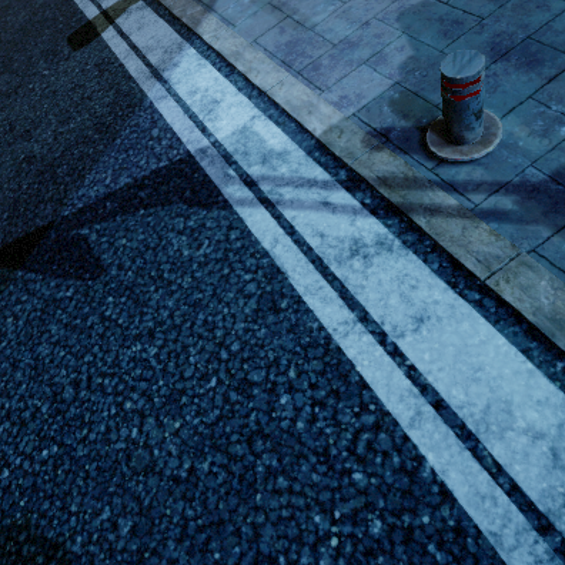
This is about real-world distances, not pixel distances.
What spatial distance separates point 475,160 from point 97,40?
5.02 m

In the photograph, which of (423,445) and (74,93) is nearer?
(423,445)

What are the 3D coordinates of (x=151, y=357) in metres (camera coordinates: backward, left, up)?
(-3.05, 0.88, -0.49)

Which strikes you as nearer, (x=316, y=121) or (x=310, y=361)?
(x=310, y=361)

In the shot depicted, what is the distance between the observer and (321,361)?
2654 millimetres

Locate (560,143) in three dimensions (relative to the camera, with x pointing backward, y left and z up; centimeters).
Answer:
(-281, -168, 85)

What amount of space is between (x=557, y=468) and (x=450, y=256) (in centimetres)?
117

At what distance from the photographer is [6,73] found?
605 cm

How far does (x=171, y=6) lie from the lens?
17.4 ft

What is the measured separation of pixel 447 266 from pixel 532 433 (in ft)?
3.16

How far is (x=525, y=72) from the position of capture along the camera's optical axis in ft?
10.3

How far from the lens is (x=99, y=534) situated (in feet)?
8.55

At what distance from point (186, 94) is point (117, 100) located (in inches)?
35.8

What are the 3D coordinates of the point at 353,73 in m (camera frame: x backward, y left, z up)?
(-3.71, -0.57, 1.73)

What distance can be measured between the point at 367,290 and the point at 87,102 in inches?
158

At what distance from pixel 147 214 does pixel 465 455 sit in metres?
2.84

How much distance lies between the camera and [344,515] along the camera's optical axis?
226cm

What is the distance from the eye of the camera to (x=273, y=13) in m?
4.53

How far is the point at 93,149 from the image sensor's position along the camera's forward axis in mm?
4451

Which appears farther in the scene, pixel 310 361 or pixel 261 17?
pixel 261 17

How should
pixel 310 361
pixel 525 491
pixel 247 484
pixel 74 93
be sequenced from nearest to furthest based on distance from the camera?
pixel 525 491 → pixel 247 484 → pixel 310 361 → pixel 74 93

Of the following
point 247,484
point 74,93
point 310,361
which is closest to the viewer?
point 247,484

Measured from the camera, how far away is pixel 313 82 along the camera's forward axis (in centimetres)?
382
